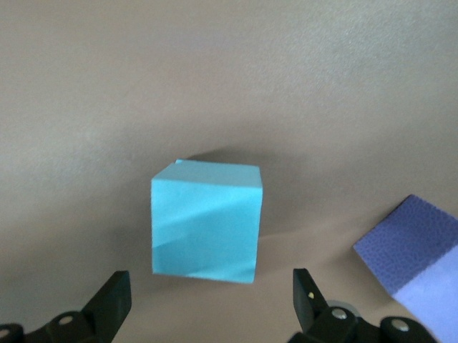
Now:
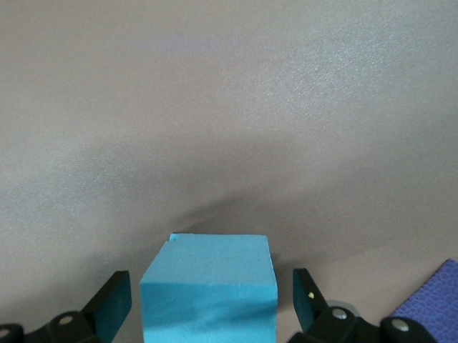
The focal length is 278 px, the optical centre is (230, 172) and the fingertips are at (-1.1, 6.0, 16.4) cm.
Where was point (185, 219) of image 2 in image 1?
[189, 150]
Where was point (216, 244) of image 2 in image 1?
[215, 167]
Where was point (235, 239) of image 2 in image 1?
[232, 166]
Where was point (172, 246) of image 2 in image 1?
[177, 166]
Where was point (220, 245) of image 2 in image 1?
[218, 168]
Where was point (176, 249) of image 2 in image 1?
[181, 167]
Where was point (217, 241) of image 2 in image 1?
[216, 166]
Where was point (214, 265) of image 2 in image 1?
[213, 177]
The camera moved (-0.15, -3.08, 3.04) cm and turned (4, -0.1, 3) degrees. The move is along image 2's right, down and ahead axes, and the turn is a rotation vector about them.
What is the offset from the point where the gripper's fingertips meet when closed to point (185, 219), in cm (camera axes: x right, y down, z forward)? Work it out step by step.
In image 1: (189, 150)
Lens distortion: small
With the camera's turn undone = (189, 150) rotated by (-4, 0.1, -3) degrees = (189, 172)
Shift in y = 172 − 219 = -47 px
Pixels from centre = 172 − 172 = 0 px
Depth = (focal length × move down − pixels from centre × move ahead) / shift = (278 × (-3.08) − 0 × 3.04) / (-47) = (-856.24 − 0) / (-47) = -856.24 / (-47) = 18.2 cm
Right of the camera = (x − centre x) × depth / focal length = (185 − 230) × 18.2 / 278 = -2.9 cm
Down from the camera = (y − centre y) × depth / focal length = (219 − 172) × 18.2 / 278 = 3.1 cm
Offset = (right, down, depth) − fingertips = (-2.9, 3.1, 18.2) − (-1.1, 6.0, 16.4) = (-1.8, -2.9, 1.8) cm
Between the fingers? no
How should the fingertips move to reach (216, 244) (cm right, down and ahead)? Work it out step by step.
In image 1: (215, 167)
Lens distortion: small
With the camera's turn undone = (215, 167) rotated by (-4, 0.1, -3) degrees = (216, 187)
Shift in y = 187 − 244 = -57 px
Pixels from centre = 187 − 172 = 15 px
Depth = (focal length × move down − pixels from centre × move ahead) / shift = (278 × (-3.08) − 15 × 3.04) / (-57) = (-856.24 − 45.6) / (-57) = -901.84 / (-57) = 15.8 cm
Right of the camera = (x − centre x) × depth / focal length = (216 − 230) × 15.8 / 278 = -0.8 cm
Down from the camera = (y − centre y) × depth / focal length = (244 − 172) × 15.8 / 278 = 4.1 cm
Offset = (right, down, depth) − fingertips = (-0.8, 4.1, 15.8) − (-1.1, 6.0, 16.4) = (0.3, -1.9, -0.6) cm
Between the fingers? no
